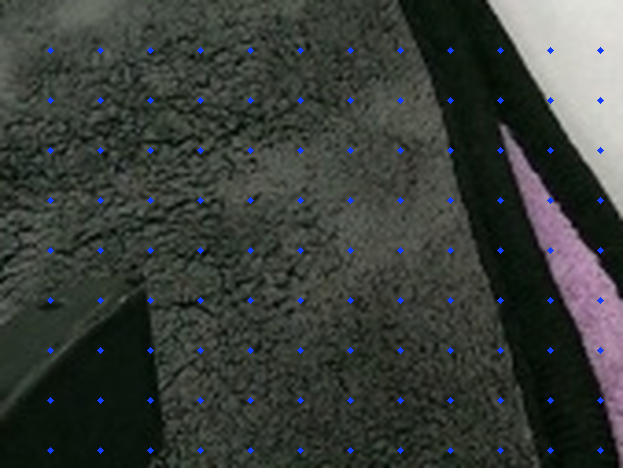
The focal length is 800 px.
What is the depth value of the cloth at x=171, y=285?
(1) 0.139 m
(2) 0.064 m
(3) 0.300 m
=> 1
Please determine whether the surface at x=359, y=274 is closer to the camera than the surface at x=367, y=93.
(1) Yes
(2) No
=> 1
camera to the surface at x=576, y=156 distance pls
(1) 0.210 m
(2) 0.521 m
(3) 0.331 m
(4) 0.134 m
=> 4
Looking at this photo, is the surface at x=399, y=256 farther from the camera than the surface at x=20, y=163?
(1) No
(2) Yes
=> 1
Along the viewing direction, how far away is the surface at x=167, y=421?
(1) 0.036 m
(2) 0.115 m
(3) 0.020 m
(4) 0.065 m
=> 2
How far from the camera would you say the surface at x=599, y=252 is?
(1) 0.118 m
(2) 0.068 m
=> 1
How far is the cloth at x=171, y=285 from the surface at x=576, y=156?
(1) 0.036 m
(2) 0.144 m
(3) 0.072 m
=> 3
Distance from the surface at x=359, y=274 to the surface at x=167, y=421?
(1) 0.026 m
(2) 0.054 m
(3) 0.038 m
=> 3
